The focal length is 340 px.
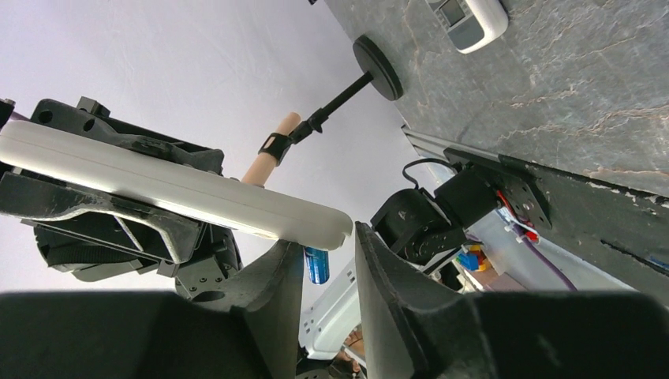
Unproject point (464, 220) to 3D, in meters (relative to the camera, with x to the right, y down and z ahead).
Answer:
(0.156, 0.037, 0.405)

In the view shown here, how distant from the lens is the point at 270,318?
0.239 ft

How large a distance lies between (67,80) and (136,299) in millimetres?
789

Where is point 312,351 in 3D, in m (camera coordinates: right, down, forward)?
(-0.027, 0.213, 0.448)

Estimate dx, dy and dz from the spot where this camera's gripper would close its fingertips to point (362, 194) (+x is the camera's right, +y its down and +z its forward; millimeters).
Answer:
(66, -7, 592)

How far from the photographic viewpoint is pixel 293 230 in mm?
119

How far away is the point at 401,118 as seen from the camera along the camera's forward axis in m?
0.712

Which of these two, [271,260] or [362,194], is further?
[362,194]

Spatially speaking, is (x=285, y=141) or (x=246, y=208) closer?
(x=246, y=208)

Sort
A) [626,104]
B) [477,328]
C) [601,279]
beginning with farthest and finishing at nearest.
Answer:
[601,279], [626,104], [477,328]

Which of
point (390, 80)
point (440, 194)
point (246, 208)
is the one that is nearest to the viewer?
point (246, 208)

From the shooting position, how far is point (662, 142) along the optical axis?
0.174 m

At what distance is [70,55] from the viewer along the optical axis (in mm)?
618

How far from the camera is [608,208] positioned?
250mm

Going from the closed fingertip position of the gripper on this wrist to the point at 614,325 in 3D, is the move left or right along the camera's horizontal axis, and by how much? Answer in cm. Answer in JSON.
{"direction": "right", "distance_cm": 2.8}

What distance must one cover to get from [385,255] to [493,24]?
18.4 cm

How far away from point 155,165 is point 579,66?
0.220m

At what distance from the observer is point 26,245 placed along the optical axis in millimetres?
671

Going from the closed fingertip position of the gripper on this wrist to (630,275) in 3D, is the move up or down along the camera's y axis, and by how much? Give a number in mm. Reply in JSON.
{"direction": "down", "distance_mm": 53}

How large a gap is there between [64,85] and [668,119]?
825 mm

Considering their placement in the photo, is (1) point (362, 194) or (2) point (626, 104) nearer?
(2) point (626, 104)

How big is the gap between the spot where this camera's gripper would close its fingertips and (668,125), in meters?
0.173

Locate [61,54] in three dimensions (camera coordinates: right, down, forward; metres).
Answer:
(-0.494, -0.246, 0.616)

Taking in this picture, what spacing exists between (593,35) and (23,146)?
25.1 centimetres

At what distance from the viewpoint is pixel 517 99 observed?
0.263 m

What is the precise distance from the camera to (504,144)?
0.336m

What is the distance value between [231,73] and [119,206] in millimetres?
596
